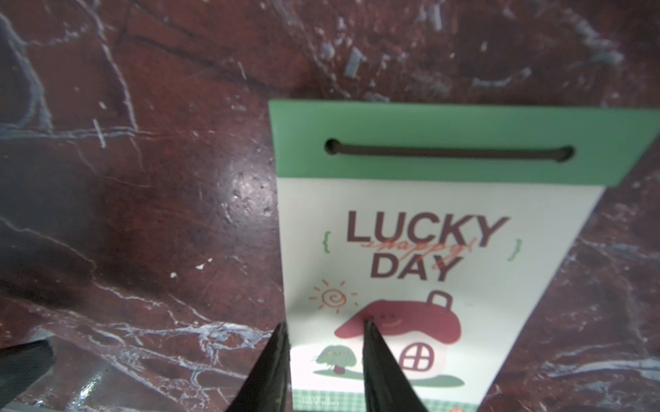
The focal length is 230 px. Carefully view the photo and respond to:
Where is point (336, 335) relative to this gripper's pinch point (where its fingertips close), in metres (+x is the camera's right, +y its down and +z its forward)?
(0.004, 0.001, 0.001)

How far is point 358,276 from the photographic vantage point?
3.29 inches

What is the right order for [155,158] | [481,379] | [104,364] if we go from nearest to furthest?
[155,158], [481,379], [104,364]

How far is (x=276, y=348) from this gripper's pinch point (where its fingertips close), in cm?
2.4

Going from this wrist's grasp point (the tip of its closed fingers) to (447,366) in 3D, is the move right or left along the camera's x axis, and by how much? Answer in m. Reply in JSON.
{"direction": "right", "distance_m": 0.055}

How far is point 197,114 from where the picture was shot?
77mm

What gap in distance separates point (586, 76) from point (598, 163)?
0.078 ft

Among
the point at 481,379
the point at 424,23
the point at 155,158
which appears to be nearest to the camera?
the point at 424,23

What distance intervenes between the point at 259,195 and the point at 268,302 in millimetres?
53

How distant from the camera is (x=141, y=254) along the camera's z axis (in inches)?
4.09

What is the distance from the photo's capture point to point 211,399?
15.3 centimetres

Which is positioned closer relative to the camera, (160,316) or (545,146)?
(545,146)

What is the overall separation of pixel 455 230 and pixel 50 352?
0.19m

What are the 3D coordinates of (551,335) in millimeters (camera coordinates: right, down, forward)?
(109, 60, 111)

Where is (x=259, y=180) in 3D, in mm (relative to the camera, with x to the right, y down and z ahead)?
(-24, -8, 86)

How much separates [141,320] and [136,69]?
0.12 metres

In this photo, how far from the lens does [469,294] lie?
86 millimetres

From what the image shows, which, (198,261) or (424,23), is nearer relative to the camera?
(424,23)

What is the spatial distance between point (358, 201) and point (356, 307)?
42 millimetres

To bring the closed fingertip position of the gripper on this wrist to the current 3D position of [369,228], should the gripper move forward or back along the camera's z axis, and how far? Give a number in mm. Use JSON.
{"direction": "back", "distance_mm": 20}

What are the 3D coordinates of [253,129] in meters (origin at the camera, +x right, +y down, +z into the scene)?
(-0.024, -0.023, 0.078)

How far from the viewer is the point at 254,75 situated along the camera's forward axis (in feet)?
0.23

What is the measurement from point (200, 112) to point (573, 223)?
0.417ft

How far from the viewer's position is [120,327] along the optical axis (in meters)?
0.13

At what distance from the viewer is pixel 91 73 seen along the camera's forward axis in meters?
0.07

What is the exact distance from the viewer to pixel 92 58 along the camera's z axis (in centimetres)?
7.2

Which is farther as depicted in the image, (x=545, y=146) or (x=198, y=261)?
(x=198, y=261)
